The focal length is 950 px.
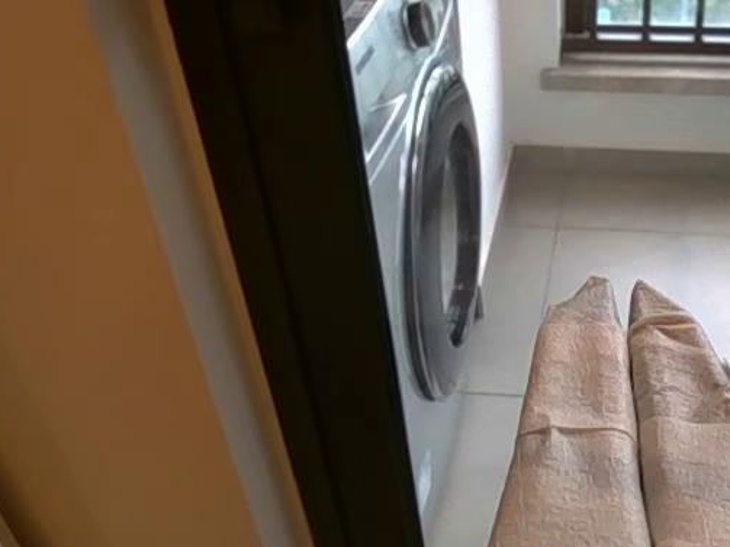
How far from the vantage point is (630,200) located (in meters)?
2.111

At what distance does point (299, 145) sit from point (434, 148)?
1.861 feet

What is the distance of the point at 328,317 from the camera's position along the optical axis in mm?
810

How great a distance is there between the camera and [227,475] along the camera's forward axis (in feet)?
2.667

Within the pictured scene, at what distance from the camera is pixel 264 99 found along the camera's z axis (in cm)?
70.5

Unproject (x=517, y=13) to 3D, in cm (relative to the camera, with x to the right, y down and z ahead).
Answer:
(33.4, -55.6, 209.0)

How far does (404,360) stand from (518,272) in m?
0.837

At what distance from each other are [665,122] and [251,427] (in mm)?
1594

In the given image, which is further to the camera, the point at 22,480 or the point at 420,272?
the point at 420,272

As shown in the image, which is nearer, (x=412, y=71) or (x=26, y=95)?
(x=26, y=95)

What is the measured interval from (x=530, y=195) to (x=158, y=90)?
158.6cm

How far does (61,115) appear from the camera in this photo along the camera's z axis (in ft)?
2.115

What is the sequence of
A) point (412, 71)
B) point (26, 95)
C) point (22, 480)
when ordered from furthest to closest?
point (412, 71) > point (22, 480) > point (26, 95)

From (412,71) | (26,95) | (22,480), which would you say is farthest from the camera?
(412,71)

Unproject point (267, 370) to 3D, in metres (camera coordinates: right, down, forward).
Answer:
(-0.082, 0.089, 0.849)

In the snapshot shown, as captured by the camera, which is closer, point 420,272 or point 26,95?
point 26,95

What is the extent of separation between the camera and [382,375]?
837 mm

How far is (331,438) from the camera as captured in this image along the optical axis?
2.937ft

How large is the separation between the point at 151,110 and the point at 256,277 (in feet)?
0.570

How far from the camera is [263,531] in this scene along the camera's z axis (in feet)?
2.831

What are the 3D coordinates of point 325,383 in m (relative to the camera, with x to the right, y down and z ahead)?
(-0.033, 0.102, 0.856)

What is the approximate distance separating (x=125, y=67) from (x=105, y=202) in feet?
0.303

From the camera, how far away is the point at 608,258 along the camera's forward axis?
196.4cm
